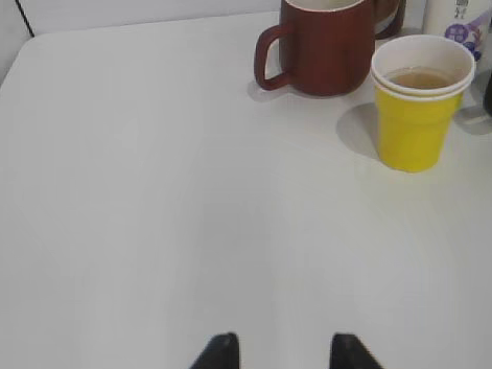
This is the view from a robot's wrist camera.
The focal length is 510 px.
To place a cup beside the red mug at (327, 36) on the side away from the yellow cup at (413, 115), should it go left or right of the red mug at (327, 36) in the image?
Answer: Left.
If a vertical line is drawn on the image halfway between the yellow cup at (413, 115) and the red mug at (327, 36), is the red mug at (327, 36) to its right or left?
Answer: Left.
